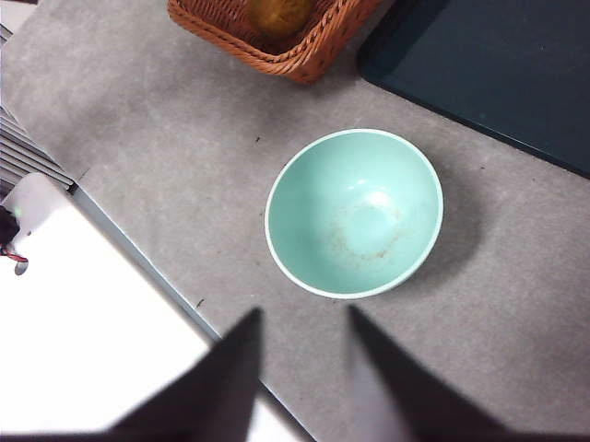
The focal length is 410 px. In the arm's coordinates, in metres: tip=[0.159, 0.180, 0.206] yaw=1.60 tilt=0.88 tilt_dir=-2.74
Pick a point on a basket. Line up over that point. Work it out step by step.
Basket: at (301, 57)
Going straight down, the gripper lands at: (410, 372)
Offset right in the image ≈ -0.050 m
Offset up in the image ≈ 0.231 m
Image right, in the arm's axes = (cos(yaw), sin(yaw)) = (cos(1.60), sin(1.60)) = (-0.029, 1.000)
Image up, in the arm's axes = (-sin(yaw), cos(yaw)) = (-1.000, -0.029)
Move = offset right · image right + offset up · image up = -0.050 · (-0.029, 1.000) + 0.231 · (-1.000, -0.029) = (-0.230, -0.057) m
Target = tip + move = (0.159, 0.180) + (-0.230, -0.057) = (-0.071, 0.123) m
Length of the move = √((-0.230)² + (-0.057)²) = 0.237 m
Lined up before moving (within 0.02 m)? 0.237 ≥ 0.02, so no
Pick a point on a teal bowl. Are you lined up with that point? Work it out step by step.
Teal bowl: at (353, 218)
Going straight down, the gripper lands at: (410, 372)
Offset right in the image ≈ -0.032 m
Offset up in the image ≈ 0.115 m
Image right, in the arm's axes = (cos(yaw), sin(yaw)) = (cos(1.60), sin(1.60)) = (-0.029, 1.000)
Image up, in the arm's axes = (-sin(yaw), cos(yaw)) = (-1.000, -0.029)
Move = offset right · image right + offset up · image up = -0.032 · (-0.029, 1.000) + 0.115 · (-1.000, -0.029) = (-0.114, -0.035) m
Target = tip + move = (0.159, 0.180) + (-0.114, -0.035) = (0.045, 0.145) m
Length of the move = √((-0.114)² + (-0.035)²) = 0.119 m
Lined up (within 0.02 m)? 0.119 ≥ 0.02, so no
